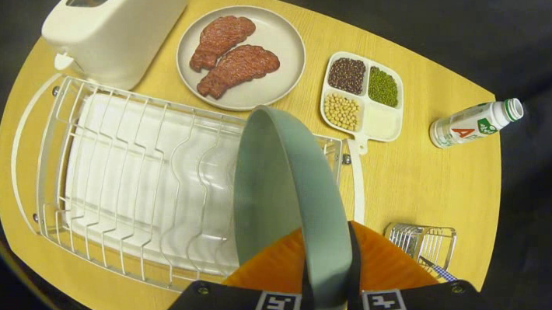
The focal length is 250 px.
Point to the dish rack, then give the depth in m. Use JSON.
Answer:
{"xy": [140, 178], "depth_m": 0.318}

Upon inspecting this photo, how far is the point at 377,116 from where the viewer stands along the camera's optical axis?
0.40 metres

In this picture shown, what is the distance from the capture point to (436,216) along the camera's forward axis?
1.326ft

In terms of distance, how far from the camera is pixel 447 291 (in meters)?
0.06

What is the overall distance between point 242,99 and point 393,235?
1.098ft

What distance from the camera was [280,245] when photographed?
117mm

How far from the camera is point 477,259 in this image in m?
0.40

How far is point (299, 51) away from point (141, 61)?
251 millimetres

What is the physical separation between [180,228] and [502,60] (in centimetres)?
88.0

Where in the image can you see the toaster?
(120,19)

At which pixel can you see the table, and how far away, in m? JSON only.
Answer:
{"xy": [419, 178], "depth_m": 0.413}

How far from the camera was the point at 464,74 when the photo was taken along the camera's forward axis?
0.58 m

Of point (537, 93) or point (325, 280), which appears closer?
point (325, 280)

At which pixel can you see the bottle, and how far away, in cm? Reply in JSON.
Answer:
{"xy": [475, 123], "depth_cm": 31.7}

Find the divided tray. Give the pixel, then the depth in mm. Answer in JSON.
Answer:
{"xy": [363, 97], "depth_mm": 402}

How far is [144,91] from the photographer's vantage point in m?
0.35

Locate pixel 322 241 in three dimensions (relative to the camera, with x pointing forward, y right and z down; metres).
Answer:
(0.096, 0.017, 0.040)

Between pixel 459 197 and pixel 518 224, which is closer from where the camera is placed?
pixel 459 197

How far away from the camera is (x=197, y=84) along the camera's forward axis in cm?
35.3

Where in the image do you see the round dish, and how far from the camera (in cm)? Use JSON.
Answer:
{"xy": [241, 58], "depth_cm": 36.5}

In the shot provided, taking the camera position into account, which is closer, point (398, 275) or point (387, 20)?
point (398, 275)

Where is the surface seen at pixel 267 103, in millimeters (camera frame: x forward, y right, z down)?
(361, -14, -84)

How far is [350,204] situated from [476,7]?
22.30 inches
